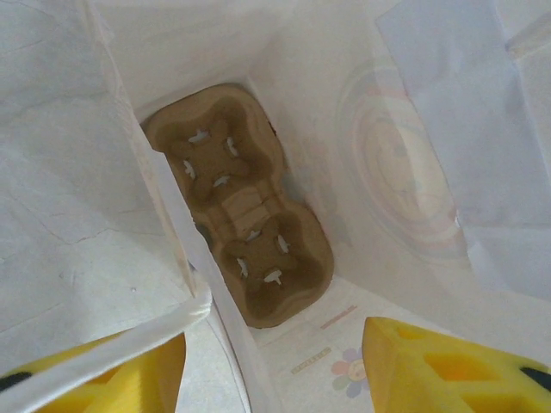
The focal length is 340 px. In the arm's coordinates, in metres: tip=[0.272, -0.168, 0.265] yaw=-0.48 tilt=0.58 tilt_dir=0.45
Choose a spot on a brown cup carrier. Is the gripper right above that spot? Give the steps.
Brown cup carrier: pixel (237, 224)
Going straight down, the gripper lands at: (178, 244)
Offset right in the image ≈ 0.053 m
Offset up in the image ≈ 0.019 m
Image right, in the arm's axes = (cos(yaw), sin(yaw)) = (cos(-0.48), sin(-0.48)) = (0.887, -0.462)
Image up, in the arm's axes = (-sin(yaw), cos(yaw)) = (0.462, 0.887)
Move = offset right · image right + offset up · image up = 0.053 · (0.887, -0.462) + 0.019 · (0.462, 0.887) = (0.056, -0.008) m
New position = tip + move = (0.272, -0.168) + (0.056, -0.008) = (0.328, -0.176) m
Length of the move = √(0.056² + (-0.008)²) = 0.057 m
Lined up (within 0.02 m)? 0.057 ≥ 0.02, so no
